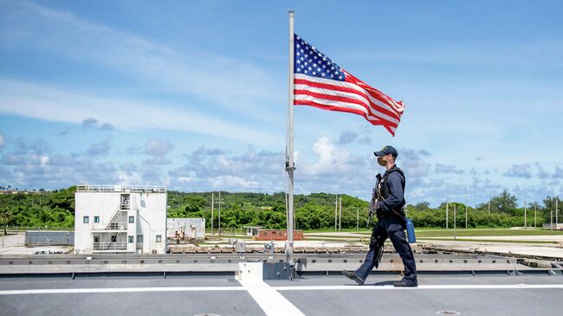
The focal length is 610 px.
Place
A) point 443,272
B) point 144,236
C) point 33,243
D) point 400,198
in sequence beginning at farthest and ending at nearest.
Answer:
point 33,243, point 144,236, point 443,272, point 400,198

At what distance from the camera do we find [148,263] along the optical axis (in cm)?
1142

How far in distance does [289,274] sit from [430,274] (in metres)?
3.02

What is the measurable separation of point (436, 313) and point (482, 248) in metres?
70.8

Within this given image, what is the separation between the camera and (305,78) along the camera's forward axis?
1270 cm

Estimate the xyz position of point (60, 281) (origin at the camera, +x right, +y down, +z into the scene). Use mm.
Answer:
(-3805, 2130, 10555)

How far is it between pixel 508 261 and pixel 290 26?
669 centimetres

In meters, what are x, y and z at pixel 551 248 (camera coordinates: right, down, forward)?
(32.86, 11.08, 74.75)

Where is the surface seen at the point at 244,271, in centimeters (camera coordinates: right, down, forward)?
(-66, 205, 1109)

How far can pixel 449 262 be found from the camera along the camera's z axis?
12391mm

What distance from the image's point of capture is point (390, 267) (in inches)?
474

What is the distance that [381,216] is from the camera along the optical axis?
10703mm

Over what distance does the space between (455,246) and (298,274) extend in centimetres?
6778

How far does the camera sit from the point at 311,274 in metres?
12.0

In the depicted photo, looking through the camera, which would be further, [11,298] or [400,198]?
[400,198]

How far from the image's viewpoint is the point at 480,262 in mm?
12609

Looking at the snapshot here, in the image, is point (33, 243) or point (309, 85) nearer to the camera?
point (309, 85)

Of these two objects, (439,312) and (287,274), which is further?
(287,274)

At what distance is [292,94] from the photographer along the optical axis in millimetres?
12320

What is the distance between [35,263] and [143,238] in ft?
173

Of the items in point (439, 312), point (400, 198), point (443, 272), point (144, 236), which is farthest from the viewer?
point (144, 236)

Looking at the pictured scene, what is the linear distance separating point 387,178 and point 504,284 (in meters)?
3.01

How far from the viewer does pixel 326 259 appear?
41.3 feet
